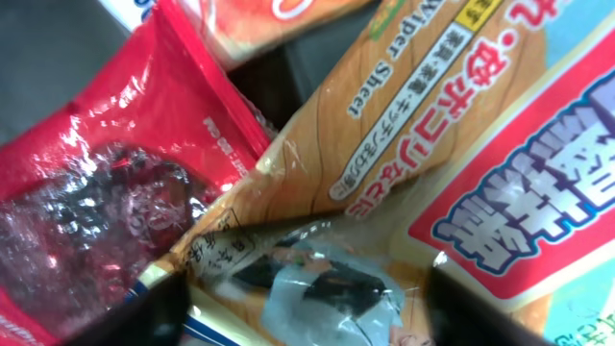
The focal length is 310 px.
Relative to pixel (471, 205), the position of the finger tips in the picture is lower.
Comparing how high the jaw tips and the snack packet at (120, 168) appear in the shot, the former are lower.
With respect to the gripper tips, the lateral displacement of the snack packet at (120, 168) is 6 centimetres to the left.
